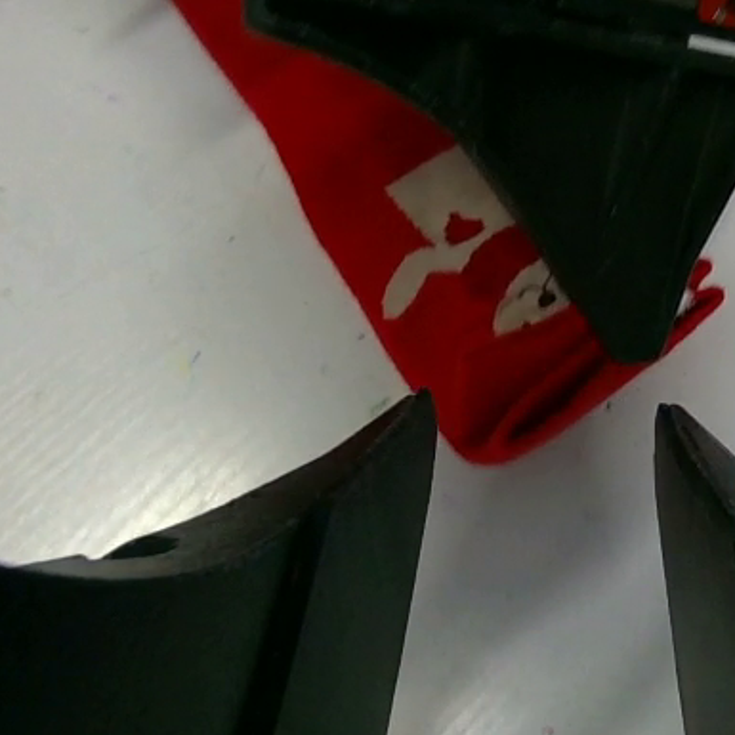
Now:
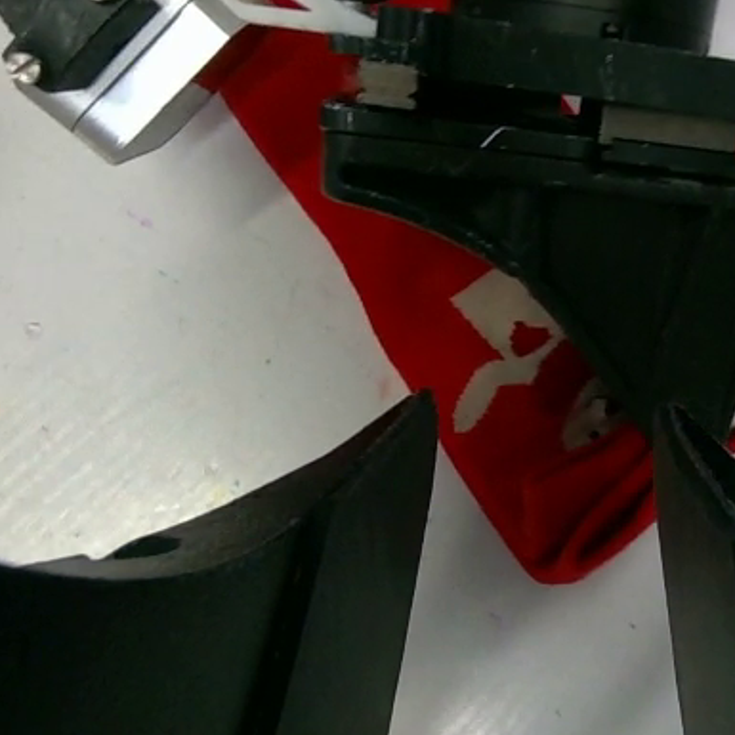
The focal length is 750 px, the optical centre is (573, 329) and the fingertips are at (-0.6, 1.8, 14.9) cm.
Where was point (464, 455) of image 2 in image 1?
[393, 339]
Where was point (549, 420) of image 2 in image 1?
[480, 306]
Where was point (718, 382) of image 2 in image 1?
[664, 269]
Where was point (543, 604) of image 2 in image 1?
[474, 483]
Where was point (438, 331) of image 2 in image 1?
[369, 218]
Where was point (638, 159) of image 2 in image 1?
[595, 10]
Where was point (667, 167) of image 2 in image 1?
[625, 20]
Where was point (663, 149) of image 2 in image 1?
[621, 2]
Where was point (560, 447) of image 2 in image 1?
[492, 333]
